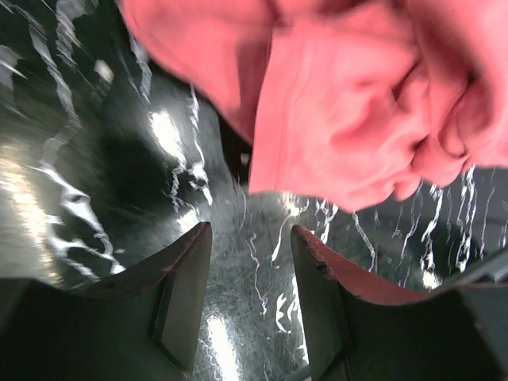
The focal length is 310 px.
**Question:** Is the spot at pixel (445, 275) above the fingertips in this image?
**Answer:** no

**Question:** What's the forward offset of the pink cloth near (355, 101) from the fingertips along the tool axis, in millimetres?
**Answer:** 59 millimetres

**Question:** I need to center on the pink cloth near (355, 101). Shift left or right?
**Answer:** right

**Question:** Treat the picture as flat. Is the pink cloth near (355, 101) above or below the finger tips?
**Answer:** above

